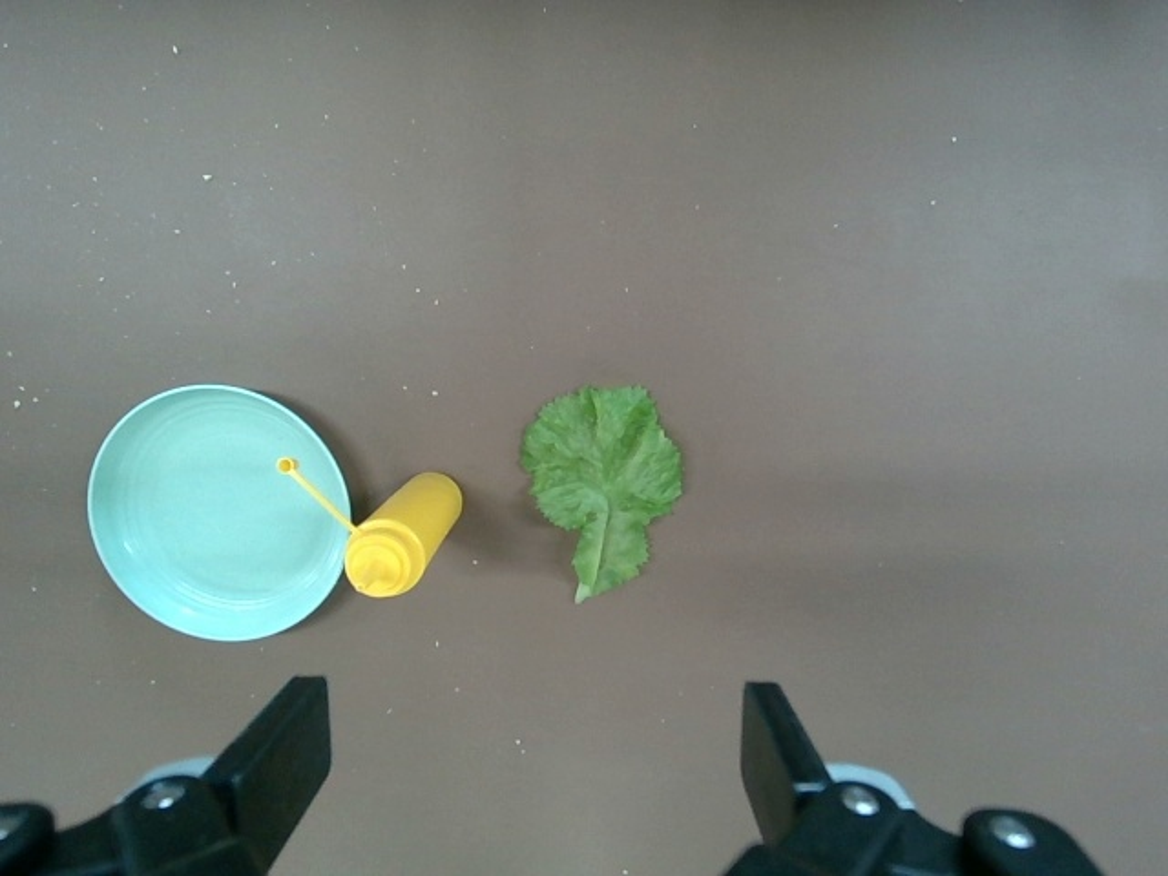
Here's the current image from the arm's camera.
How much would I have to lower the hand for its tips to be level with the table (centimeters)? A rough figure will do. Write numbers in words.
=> Thirty-eight centimetres.
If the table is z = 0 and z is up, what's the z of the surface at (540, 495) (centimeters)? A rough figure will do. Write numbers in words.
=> Two centimetres.
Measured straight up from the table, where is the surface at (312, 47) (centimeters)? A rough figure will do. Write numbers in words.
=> Zero centimetres.
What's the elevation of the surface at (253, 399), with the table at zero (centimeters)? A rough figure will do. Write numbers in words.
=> Two centimetres.
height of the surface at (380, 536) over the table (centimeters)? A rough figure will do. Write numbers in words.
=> Fifteen centimetres.
